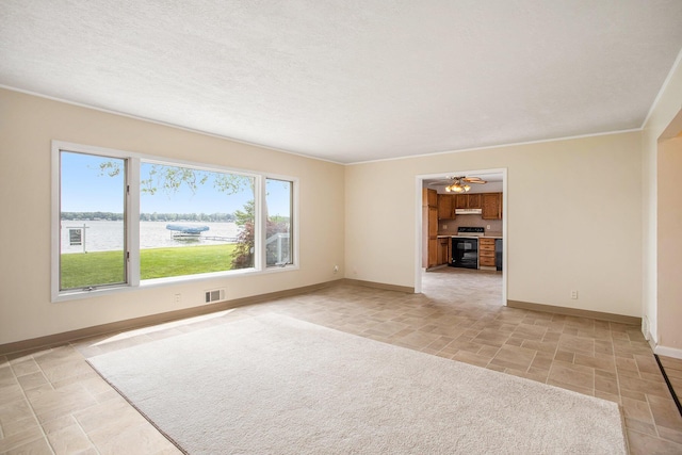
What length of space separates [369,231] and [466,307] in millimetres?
2604

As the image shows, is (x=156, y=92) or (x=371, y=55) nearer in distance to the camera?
(x=371, y=55)

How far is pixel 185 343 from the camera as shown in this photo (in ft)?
12.5

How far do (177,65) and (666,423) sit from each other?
4.63 metres

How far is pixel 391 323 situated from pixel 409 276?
2.21 metres

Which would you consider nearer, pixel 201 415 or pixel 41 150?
pixel 201 415

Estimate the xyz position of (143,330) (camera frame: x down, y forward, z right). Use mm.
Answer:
(1319, 4258, -2522)

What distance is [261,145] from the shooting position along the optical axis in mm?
5906

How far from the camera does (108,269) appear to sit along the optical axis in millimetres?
4324

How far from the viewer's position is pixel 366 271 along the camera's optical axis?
739 centimetres

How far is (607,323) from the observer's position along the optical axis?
471 centimetres

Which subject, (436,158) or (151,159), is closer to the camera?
(151,159)

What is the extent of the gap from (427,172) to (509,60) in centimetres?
385

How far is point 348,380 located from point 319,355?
64cm

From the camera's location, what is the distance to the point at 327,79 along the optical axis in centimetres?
312

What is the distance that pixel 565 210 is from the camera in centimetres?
514

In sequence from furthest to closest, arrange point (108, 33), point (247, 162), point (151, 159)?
point (247, 162) > point (151, 159) > point (108, 33)

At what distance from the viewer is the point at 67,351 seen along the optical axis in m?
3.58

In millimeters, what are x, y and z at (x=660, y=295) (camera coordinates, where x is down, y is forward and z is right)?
(722, 3531, 3377)

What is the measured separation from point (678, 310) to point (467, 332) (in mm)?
2105

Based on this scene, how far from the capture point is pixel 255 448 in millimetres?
2061

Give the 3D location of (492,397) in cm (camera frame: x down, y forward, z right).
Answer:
(135, 265, 121)

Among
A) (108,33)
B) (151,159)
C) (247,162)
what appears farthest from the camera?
(247,162)
